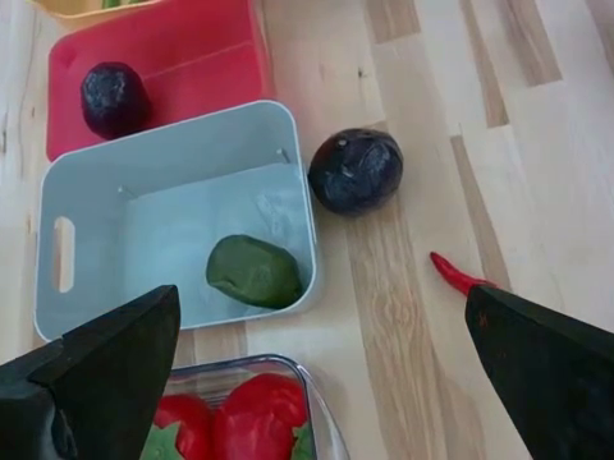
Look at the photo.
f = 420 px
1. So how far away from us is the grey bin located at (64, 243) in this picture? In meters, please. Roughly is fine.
approx. 0.32 meters
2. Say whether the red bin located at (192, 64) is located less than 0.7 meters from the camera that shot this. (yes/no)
yes
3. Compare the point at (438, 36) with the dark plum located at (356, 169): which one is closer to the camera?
the dark plum located at (356, 169)
